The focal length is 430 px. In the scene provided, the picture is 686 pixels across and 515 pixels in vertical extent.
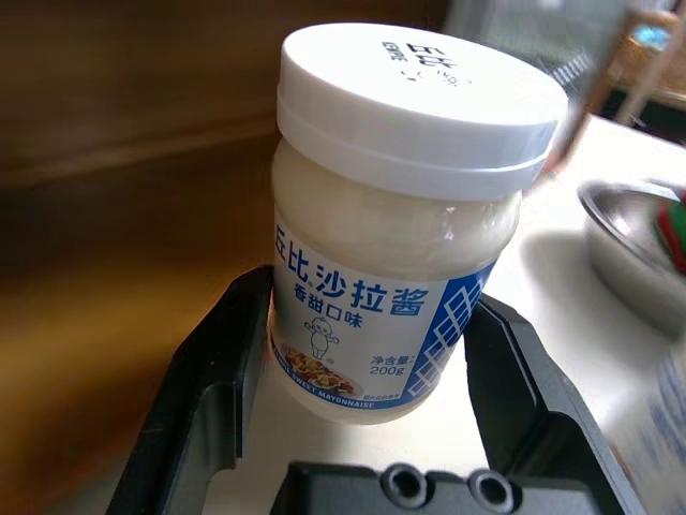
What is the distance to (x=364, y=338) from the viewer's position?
0.286 feet

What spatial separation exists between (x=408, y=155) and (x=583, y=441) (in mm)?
55

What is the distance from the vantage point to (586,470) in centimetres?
6.7

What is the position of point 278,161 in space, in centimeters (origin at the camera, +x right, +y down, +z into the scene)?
(-1.3, -1.9, 8.2)

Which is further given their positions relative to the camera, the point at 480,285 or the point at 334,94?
the point at 480,285

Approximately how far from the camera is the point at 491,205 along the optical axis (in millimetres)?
73

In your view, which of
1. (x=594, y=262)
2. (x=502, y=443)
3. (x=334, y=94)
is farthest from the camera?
(x=594, y=262)

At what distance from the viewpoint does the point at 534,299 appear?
0.761 feet

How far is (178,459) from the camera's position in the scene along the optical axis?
0.199ft

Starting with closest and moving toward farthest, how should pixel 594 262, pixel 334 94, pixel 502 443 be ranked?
1. pixel 334 94
2. pixel 502 443
3. pixel 594 262

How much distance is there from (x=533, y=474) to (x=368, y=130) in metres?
0.069

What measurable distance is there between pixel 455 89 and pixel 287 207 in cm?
3.6

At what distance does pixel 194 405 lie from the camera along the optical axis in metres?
0.067

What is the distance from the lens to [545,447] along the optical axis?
7.5cm

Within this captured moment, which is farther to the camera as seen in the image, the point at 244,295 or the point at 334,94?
the point at 244,295

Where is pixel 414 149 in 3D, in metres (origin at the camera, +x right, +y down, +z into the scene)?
(0.010, -0.016, 0.061)

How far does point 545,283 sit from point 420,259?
200mm

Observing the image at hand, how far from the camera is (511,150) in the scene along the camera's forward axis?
0.063 meters

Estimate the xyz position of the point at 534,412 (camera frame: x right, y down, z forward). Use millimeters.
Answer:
(34, 27, 74)

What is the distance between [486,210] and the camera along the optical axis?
0.238 feet

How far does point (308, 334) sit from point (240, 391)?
2.3cm

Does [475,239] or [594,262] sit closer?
[475,239]
